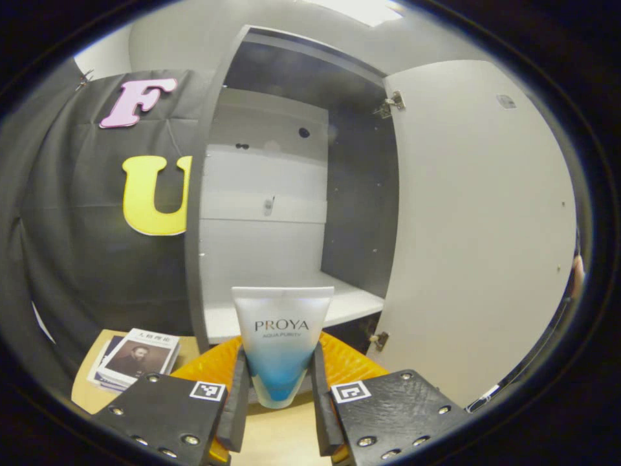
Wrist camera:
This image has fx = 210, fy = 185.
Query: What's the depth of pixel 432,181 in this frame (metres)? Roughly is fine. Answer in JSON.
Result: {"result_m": 0.29}
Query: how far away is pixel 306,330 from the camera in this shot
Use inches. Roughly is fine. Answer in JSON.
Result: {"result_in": 4}
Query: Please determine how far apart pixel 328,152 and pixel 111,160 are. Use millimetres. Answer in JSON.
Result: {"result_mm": 702}
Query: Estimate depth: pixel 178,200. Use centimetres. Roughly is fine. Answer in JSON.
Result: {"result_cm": 53}
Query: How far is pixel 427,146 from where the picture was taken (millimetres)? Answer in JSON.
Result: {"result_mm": 288}
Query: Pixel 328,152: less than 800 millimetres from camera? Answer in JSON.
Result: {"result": true}
